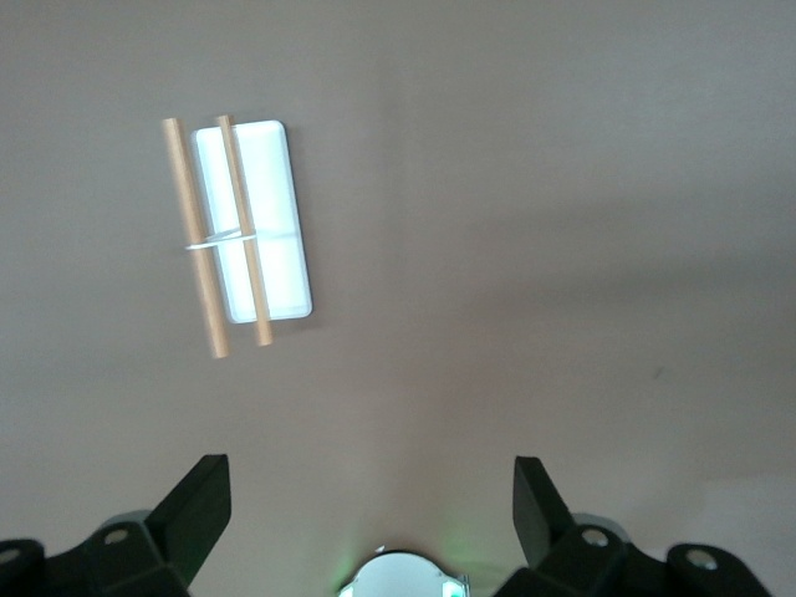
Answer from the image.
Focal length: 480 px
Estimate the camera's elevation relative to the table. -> The camera is at 60.2cm.
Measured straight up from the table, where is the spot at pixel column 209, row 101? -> It's 0.0cm up.
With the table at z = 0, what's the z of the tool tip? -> I'd estimate 45.9cm.
